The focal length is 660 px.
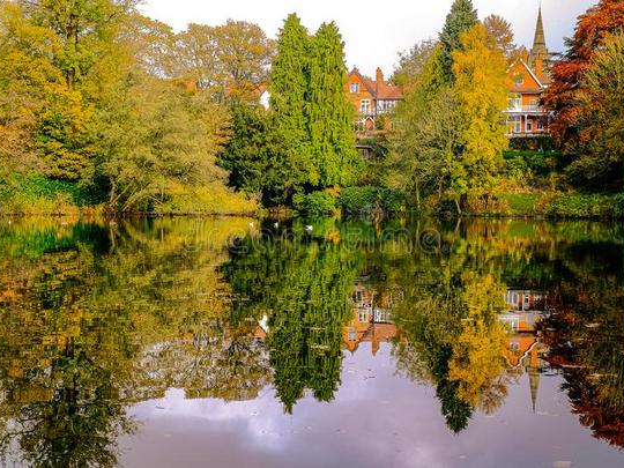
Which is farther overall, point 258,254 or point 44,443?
point 258,254

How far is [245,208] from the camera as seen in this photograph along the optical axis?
4630cm

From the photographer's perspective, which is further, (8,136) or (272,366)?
(8,136)

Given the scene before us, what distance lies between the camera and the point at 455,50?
47683 millimetres

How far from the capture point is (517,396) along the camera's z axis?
6558 mm

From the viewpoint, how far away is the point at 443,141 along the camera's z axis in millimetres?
44177

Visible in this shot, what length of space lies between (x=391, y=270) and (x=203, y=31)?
47.9 m

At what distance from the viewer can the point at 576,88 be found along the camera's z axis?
45867 millimetres

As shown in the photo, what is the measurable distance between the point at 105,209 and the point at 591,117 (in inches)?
1198

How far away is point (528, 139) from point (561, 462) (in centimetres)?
5510

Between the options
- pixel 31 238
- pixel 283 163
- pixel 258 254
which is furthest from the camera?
pixel 283 163

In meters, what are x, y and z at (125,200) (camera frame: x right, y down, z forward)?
(-11.95, -2.15, 42.26)

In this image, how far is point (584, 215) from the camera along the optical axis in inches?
1609

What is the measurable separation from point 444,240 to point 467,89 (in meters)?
22.0

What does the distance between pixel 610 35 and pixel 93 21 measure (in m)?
32.8

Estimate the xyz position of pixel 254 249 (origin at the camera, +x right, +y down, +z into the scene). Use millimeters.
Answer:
(-1820, 479, 20953)

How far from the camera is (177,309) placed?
10528 mm

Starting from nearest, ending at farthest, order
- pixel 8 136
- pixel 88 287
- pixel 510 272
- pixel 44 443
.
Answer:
pixel 44 443 < pixel 88 287 < pixel 510 272 < pixel 8 136

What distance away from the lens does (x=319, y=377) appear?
713 cm

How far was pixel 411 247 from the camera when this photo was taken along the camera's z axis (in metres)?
21.8

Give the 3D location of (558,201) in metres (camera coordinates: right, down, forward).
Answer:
(15.96, -2.09, 42.22)

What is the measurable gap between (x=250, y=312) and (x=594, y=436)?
19.6 feet

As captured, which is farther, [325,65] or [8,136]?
[325,65]
